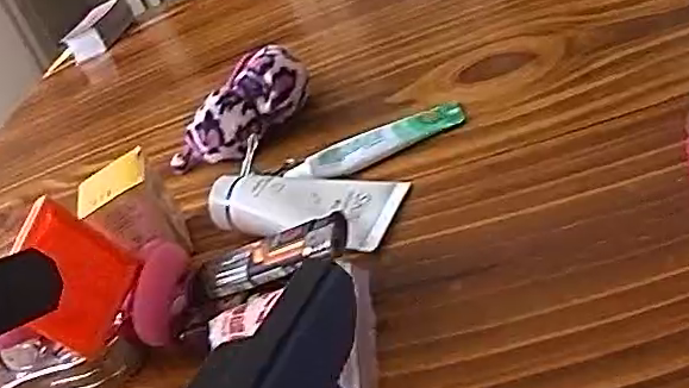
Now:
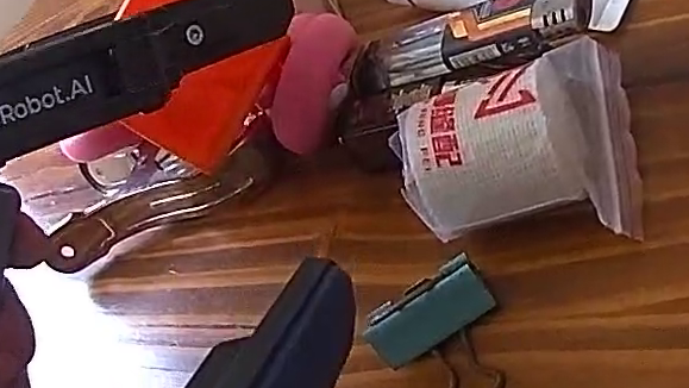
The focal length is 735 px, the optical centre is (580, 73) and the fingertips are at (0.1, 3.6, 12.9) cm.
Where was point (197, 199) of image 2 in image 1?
[85, 380]
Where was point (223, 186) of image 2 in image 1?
[104, 370]
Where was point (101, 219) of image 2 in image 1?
out of view
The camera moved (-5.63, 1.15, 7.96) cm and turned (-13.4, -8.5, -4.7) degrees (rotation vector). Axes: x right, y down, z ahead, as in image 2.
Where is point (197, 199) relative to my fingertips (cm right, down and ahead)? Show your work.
In image 1: (85, 380)
Lens distortion: too large to triangulate
Depth ≈ 23.6 cm
Right of the camera ≈ -13.8 cm
Down from the camera ≈ 4.5 cm
From the fingertips = (right, down, depth) - fingertips = (-13.8, 4.5, 23.6) - (0.1, 3.6, 12.9) = (-13.9, 0.9, 10.7) cm
Between the fingers? no
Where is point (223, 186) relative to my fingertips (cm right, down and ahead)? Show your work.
In image 1: (104, 370)
Lens distortion: too large to triangulate
Depth ≈ 23.5 cm
Right of the camera ≈ -12.6 cm
Down from the camera ≈ 4.0 cm
From the fingertips = (right, down, depth) - fingertips = (-12.6, 4.0, 23.5) - (0.1, 3.6, 12.9) = (-12.7, 0.4, 10.6) cm
Between the fingers? no
